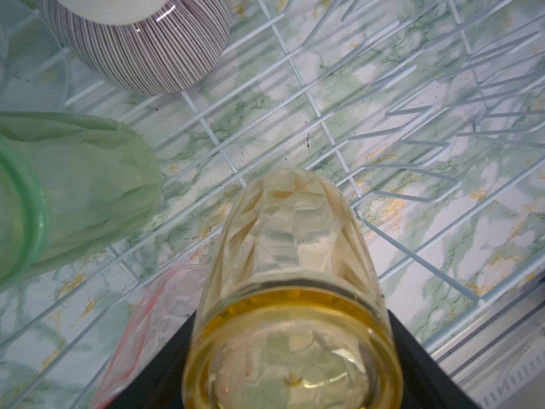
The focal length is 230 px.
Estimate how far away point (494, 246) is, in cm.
26.8
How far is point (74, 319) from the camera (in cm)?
19.9
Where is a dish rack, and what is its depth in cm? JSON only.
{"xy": [421, 109], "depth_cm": 22.8}
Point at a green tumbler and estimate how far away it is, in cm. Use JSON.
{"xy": [57, 181], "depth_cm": 9.3}
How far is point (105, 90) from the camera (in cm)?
17.9
